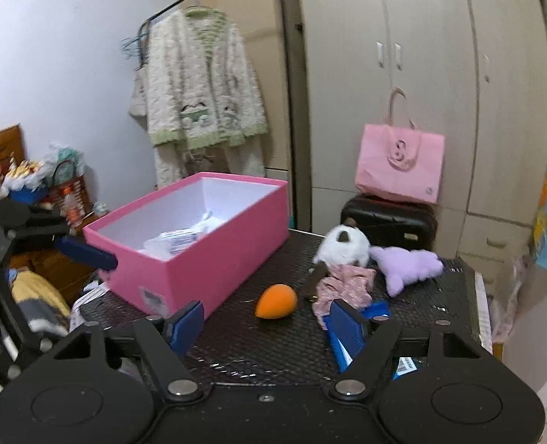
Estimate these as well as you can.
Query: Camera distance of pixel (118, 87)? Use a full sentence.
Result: From the lens, pixel (118, 87) is about 132.3 centimeters away.
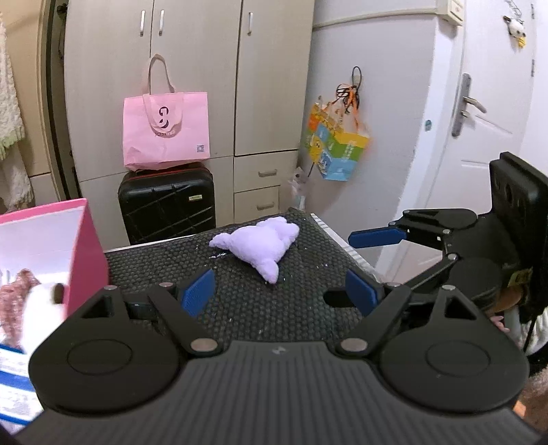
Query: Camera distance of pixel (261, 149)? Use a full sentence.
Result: From the lens, pixel (261, 149) is about 116.8 centimeters away.
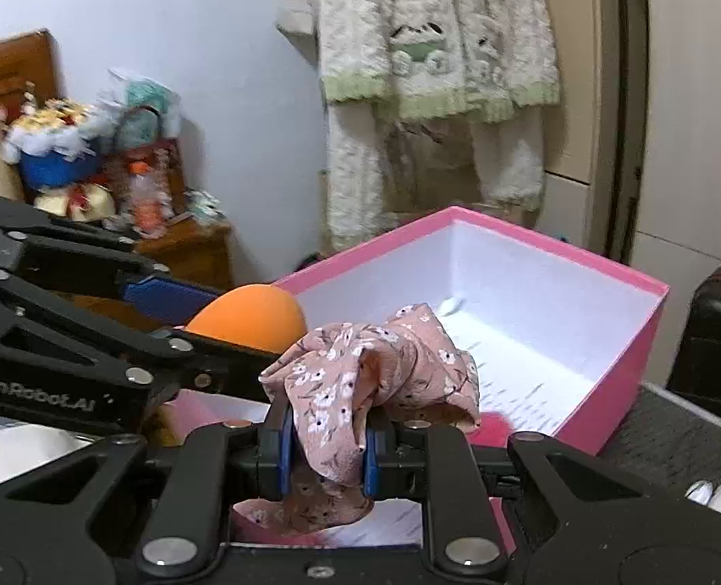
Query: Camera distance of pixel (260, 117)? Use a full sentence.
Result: From the lens, pixel (260, 117) is about 147.5 centimeters away.
